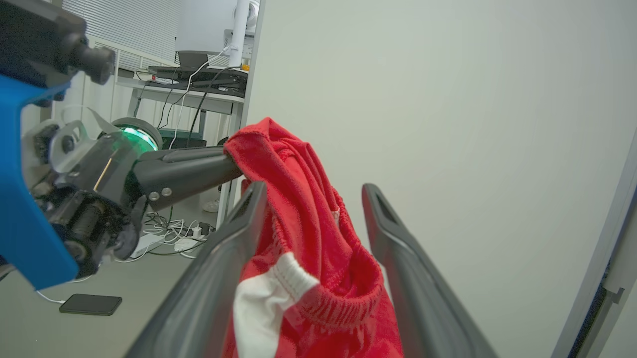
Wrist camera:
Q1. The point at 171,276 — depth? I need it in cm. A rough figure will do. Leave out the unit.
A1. 100

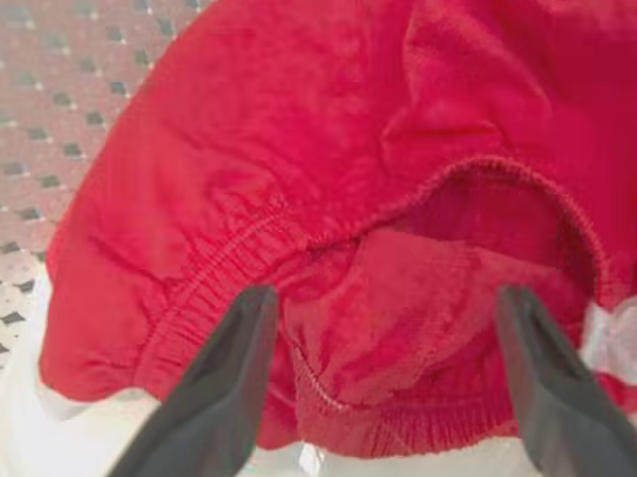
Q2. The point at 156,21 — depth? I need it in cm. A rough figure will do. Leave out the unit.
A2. 20

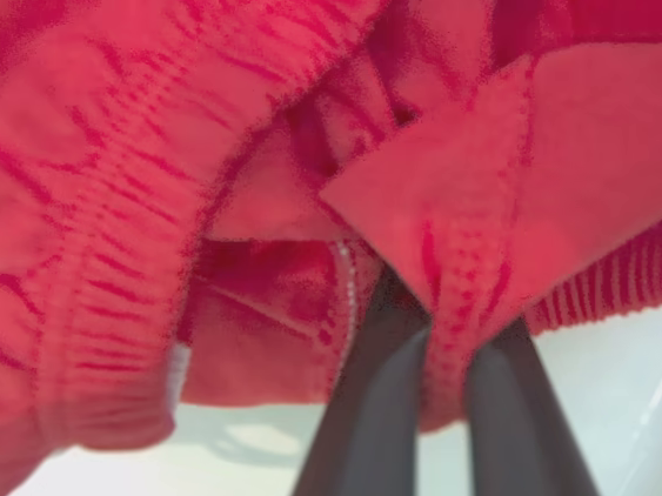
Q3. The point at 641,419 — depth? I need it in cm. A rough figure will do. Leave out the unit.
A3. 13

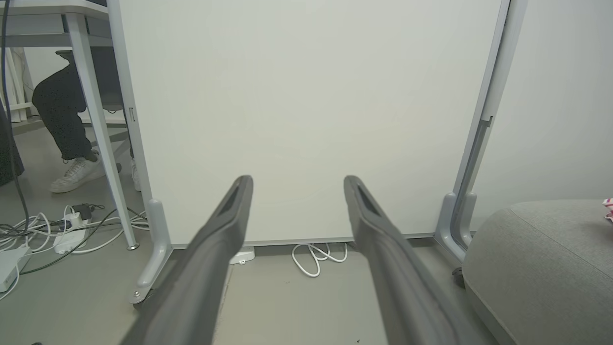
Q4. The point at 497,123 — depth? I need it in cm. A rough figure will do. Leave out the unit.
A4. 73

